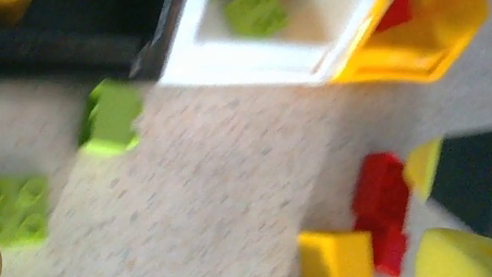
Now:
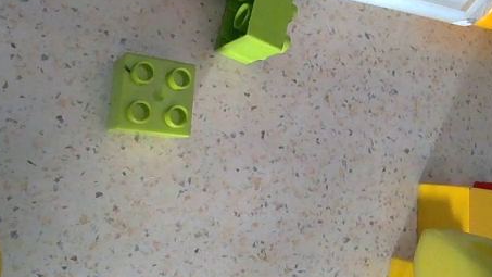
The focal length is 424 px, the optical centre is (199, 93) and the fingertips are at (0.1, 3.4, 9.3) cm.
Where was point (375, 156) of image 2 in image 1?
[252, 214]
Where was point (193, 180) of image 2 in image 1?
[64, 275]
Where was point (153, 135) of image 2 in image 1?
[14, 243]
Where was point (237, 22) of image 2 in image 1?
[89, 123]
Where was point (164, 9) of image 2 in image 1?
[22, 118]
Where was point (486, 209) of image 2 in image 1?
[352, 252]
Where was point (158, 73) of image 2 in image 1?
[9, 189]
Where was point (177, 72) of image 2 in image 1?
[29, 184]
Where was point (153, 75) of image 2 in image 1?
[3, 193]
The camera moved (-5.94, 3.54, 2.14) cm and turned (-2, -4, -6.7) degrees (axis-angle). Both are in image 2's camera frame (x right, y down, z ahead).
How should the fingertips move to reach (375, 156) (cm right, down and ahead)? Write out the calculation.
In image 1: (252, 214)
Lens distortion: small
Corrected for the turn = (252, 214) rotated by (2, 4, 6.7) degrees = (268, 206)
Shift in x = 268 - 375 = -107 px
Pixels from centre = 268 - 199 = 69 px
Depth = (focal length * move right - pixels from centre * move ahead) / shift = (424 * (-5.94) - 69 * 2.14) / (-107) = (-2518.56 - 147.66) / (-107) = -2666.22 / (-107) = 24.9 cm
Right of the camera = (x - centre x) * depth / focal length = (375 - 199) * 24.9 / 424 = 10.3 cm
Down from the camera = (y - centre y) * depth / focal length = (156 - 93) * 24.9 / 424 = 3.7 cm
From the fingertips = (right, down, depth) - fingertips = (10.3, 3.7, 24.9) - (0.1, 3.4, 9.3) = (10.2, 0.3, 15.6) cm
Would closing now pinch that exact spot? no
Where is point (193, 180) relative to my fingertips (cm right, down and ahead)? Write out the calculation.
In image 1: (64, 275)
Lens distortion: small
Corrected for the turn = (64, 275) rotated by (2, 4, 6.7) degrees = (79, 240)
Shift in x = 79 - 193 = -114 px
Pixels from centre = 79 - 199 = -120 px
Depth = (focal length * move right - pixels from centre * move ahead) / shift = (424 * (-5.94) - (-120) * 2.14) / (-114) = (-2518.56 - (-256.8)) / (-114) = -2261.76 / (-114) = 19.8 cm
Right of the camera = (x - centre x) * depth / focal length = (193 - 199) * 19.8 / 424 = -0.3 cm
Down from the camera = (y - centre y) * depth / focal length = (180 - 93) * 19.8 / 424 = 4.1 cm
From the fingertips = (right, down, depth) - fingertips = (-0.3, 4.1, 19.8) - (0.1, 3.4, 9.3) = (-0.4, 0.7, 10.5) cm
Would closing now pinch that exact spot? no
